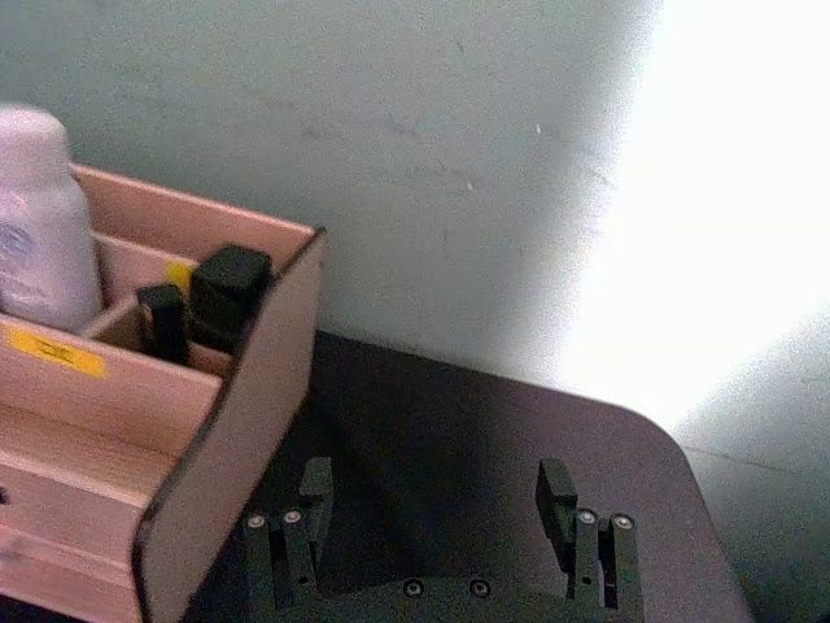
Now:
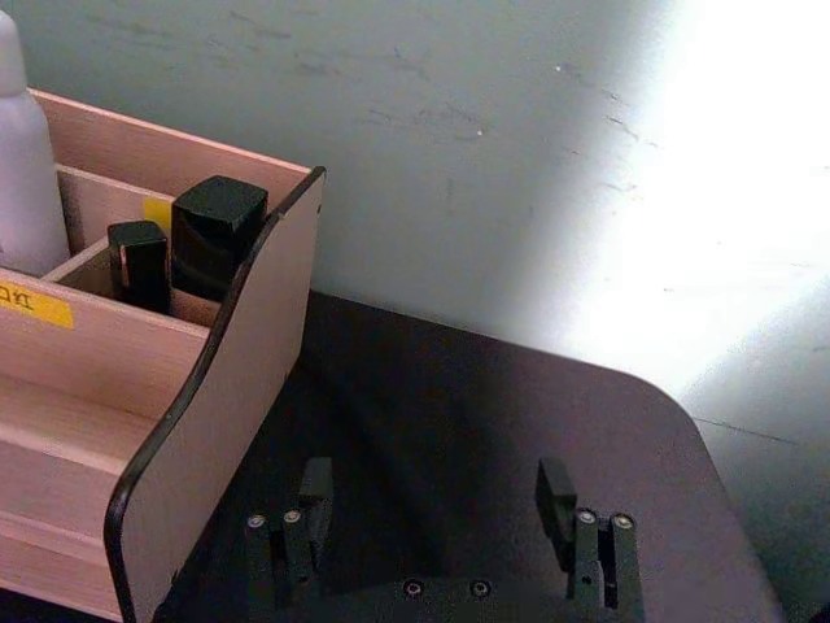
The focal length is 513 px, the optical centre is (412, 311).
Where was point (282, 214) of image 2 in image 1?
[283, 275]
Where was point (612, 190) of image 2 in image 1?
[596, 236]
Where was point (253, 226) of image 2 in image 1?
[259, 286]
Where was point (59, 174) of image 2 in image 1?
[95, 243]
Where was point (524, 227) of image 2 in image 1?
[515, 271]
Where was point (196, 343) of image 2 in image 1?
[210, 390]
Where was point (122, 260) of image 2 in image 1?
[148, 318]
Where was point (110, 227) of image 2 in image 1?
[139, 290]
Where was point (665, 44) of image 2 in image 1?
[634, 106]
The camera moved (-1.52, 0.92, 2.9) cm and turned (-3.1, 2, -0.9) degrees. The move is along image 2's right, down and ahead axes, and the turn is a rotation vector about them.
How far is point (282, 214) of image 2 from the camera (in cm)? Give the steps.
In image 1: (283, 275)
Lens distortion: small
With the camera's turn undone = (283, 275) rotated by (3.1, -2, 0.9) degrees = (264, 244)
Parallax in y = 244 - 214 = 30 px
Pixels from centre = 244 - 311 = -67 px
Depth = (focal length * move down - pixels from centre * move ahead) / parallax = (513 * 0.92 - (-67) * 2.9) / 30 = (471.96 - (-194.3)) / 30 = 666.26 / 30 = 22.2 cm
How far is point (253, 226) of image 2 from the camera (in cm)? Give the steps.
In image 1: (259, 286)
Lens distortion: small
With the camera's turn undone = (259, 286) rotated by (3.1, -2, 0.9) degrees = (239, 255)
Parallax in y = 255 - 226 = 29 px
Pixels from centre = 255 - 311 = -56 px
Depth = (focal length * move down - pixels from centre * move ahead) / parallax = (513 * 0.92 - (-56) * 2.9) / 29 = (471.96 - (-162.4)) / 29 = 634.36 / 29 = 21.9 cm
